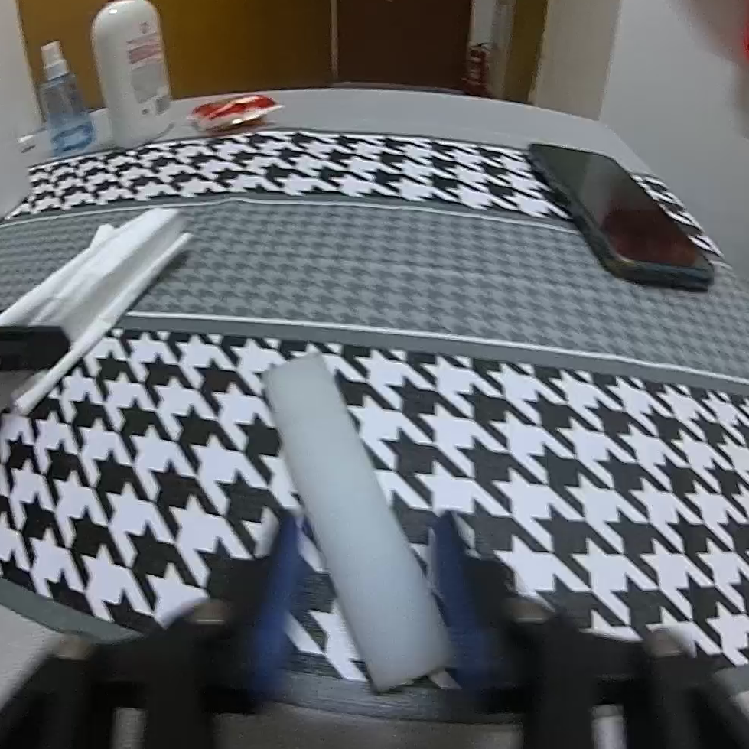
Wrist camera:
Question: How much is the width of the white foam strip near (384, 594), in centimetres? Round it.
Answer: 2 cm

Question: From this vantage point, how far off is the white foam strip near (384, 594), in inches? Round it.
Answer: 4 in

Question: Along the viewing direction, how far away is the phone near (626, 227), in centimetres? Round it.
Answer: 23 cm

